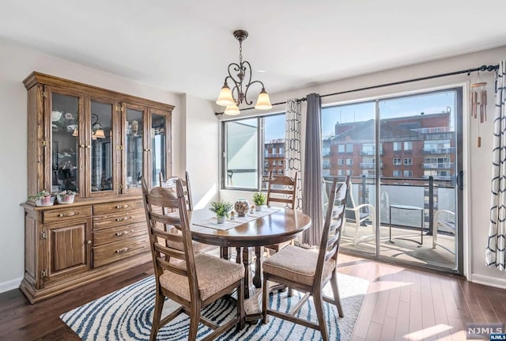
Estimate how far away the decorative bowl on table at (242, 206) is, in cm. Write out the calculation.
Edges: (241, 198), (241, 217)
Actual size ~ 17.5 cm
Apparent size = 217 - 198 = 19 px
Focal length ~ 240 px
Distance from the camera = focal length * actual size / apparent size = 240 * 17.5 / 19 = 221.1 cm
